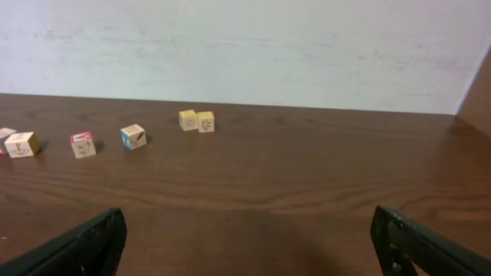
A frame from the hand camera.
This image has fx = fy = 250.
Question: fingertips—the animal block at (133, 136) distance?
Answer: around 36.6 cm

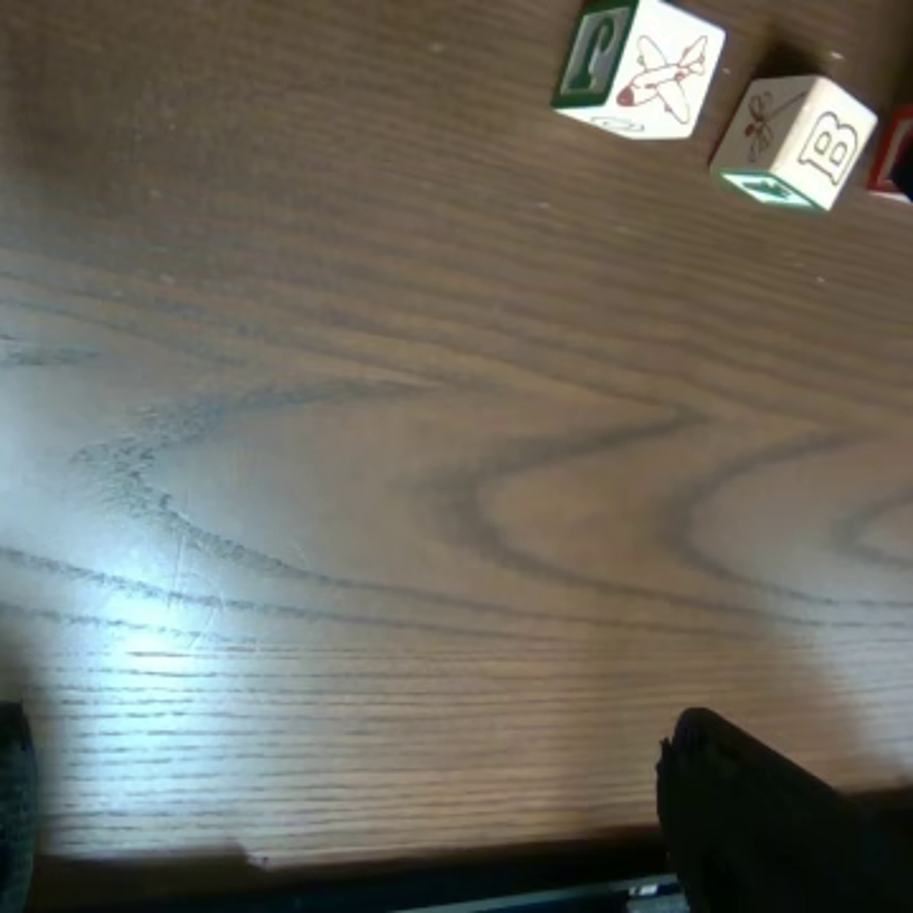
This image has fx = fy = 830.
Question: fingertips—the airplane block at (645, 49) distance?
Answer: around 20.8 cm

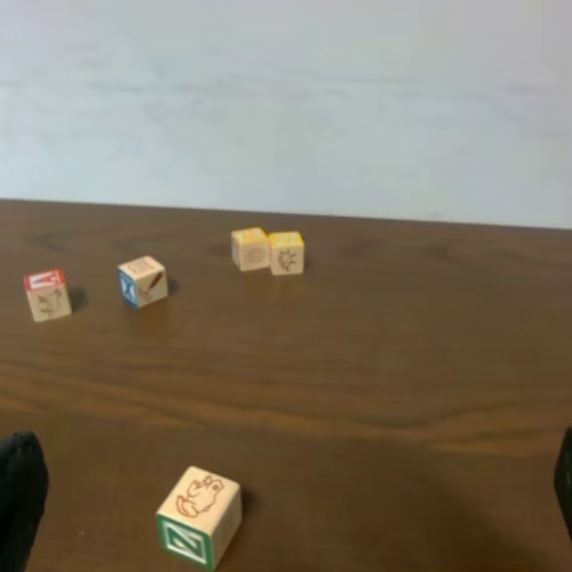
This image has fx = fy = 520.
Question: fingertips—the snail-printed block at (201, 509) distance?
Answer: around 16.9 cm

